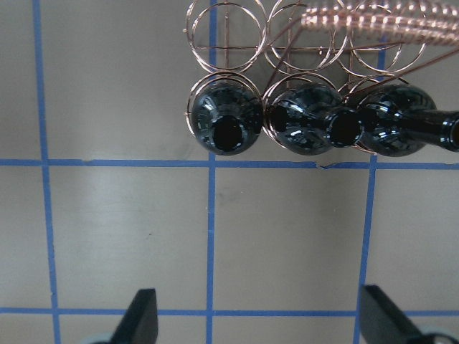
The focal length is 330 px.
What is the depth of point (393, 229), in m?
0.512
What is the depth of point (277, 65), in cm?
46.6
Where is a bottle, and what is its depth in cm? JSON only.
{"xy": [308, 120], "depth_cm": 29.8}
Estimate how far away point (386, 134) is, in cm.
31.9
